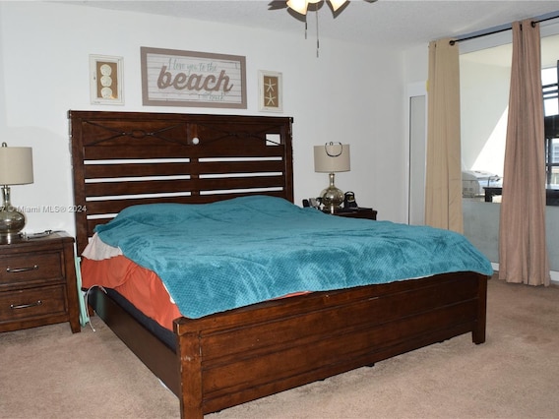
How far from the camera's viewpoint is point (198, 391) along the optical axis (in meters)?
2.03

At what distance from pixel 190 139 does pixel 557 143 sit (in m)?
3.18

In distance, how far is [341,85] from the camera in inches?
202

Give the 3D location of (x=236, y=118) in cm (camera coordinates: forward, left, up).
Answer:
(445, 38, 81)

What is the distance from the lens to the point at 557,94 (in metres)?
4.39

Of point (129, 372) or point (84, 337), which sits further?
point (84, 337)

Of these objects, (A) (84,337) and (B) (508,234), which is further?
(B) (508,234)

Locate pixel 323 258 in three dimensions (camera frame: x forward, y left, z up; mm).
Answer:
(2426, -211, -235)

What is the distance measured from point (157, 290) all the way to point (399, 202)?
3962 millimetres

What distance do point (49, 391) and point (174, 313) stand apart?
3.04ft

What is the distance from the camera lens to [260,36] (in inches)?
182

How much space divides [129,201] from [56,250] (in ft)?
2.76

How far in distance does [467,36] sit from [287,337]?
3.90 m

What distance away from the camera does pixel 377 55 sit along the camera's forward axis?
5387mm

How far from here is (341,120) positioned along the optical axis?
5.17m

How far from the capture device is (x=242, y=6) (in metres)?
3.93

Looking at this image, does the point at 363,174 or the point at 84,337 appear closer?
the point at 84,337

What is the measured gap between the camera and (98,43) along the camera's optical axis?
3893mm

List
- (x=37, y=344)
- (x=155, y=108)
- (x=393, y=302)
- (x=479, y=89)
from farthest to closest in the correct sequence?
1. (x=479, y=89)
2. (x=155, y=108)
3. (x=37, y=344)
4. (x=393, y=302)

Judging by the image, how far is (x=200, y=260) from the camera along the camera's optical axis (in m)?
2.25

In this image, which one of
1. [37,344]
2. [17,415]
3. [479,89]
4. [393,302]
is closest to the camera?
[17,415]

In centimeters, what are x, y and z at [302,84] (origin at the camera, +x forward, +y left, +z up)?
(489, -22, 122)

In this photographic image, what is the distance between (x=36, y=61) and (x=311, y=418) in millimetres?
3143
